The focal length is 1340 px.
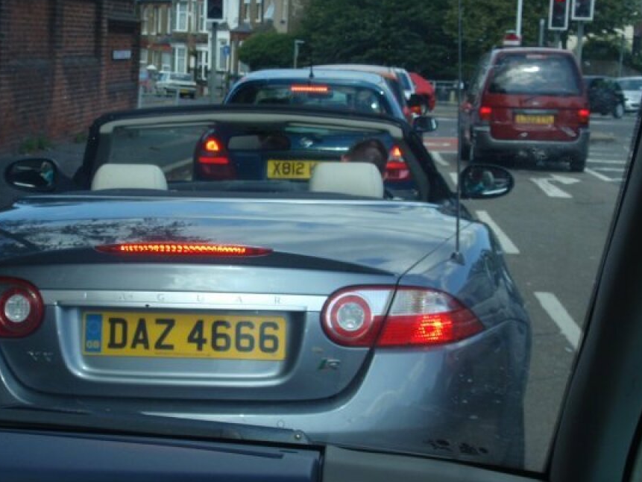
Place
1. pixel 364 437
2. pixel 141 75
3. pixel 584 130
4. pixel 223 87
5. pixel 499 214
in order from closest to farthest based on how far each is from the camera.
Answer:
pixel 364 437
pixel 499 214
pixel 584 130
pixel 141 75
pixel 223 87

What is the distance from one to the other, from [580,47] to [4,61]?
11453 mm

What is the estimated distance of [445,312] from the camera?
3.47m

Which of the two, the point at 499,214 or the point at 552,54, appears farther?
the point at 552,54

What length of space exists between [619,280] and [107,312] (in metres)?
1.42

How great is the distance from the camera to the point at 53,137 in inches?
997

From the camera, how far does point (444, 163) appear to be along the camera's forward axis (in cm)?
2469

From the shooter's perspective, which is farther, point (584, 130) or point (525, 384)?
point (584, 130)

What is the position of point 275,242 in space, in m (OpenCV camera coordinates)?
(-0.12, 0.00, 3.44)

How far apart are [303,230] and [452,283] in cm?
42

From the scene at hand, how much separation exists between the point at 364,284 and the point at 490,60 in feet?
61.2

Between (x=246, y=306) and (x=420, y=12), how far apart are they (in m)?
14.3

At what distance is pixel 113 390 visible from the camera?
10.9 ft

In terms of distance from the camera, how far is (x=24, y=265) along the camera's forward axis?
3376 millimetres

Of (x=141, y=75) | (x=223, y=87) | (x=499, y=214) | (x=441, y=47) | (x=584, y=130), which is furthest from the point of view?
(x=223, y=87)

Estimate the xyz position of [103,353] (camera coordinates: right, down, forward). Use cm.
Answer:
(-55, 28, 334)

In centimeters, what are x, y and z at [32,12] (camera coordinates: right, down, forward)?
(-525, -416, 2419)

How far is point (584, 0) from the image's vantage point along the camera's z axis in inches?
351

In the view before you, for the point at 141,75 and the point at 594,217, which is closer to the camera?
the point at 594,217

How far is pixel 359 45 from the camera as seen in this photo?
77.6 ft

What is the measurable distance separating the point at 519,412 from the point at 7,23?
19901 millimetres

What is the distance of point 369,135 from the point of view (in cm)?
580

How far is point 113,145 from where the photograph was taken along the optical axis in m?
5.45
